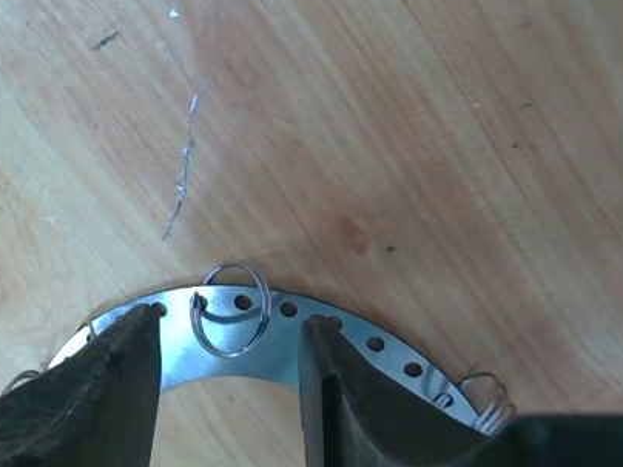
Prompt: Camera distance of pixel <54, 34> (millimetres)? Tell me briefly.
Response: Roughly 146 millimetres.

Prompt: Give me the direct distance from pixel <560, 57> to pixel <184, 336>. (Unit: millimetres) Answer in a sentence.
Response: They're about 108 millimetres apart.

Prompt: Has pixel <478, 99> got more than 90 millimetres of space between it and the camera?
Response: yes

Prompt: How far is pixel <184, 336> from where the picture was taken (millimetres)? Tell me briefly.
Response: Maybe 170 millimetres.

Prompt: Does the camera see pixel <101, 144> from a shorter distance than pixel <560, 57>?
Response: no

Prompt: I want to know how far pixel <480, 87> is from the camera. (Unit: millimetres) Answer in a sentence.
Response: That's 138 millimetres.

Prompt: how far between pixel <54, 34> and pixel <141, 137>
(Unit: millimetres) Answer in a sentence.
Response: They're about 30 millimetres apart.

